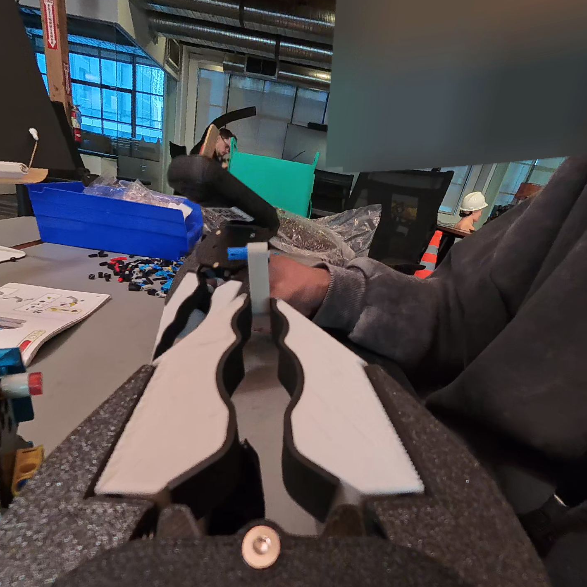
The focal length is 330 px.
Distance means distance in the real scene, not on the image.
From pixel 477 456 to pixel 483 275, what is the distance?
200 mm

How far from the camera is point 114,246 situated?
0.635 m

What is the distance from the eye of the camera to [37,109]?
0.546 m

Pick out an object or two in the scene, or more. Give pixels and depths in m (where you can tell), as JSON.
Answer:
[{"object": "table", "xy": [92, 346], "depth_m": 0.318}, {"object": "small blue pin", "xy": [237, 253]}, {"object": "dark grey sleeve", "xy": [406, 312], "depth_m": 0.397}, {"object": "open instruction booklet", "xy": [10, 312], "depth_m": 0.335}, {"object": "flat grey beam", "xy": [258, 277], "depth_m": 0.137}, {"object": "blue bin", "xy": [113, 222], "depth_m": 0.616}]

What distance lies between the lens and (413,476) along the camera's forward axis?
0.064 meters

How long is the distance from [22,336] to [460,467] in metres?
0.362

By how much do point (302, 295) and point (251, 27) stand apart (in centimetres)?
618.6

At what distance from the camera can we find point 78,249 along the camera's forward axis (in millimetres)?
618

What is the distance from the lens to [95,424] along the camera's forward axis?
69 mm

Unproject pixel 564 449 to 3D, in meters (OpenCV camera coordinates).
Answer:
(0.165, 0.099, 0.210)

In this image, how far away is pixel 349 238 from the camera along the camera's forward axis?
4.006 ft

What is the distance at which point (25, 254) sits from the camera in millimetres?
523

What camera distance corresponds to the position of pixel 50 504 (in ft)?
0.172

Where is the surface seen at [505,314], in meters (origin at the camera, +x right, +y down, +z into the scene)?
(0.225, 0.029, 0.379)

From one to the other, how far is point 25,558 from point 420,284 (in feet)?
1.383
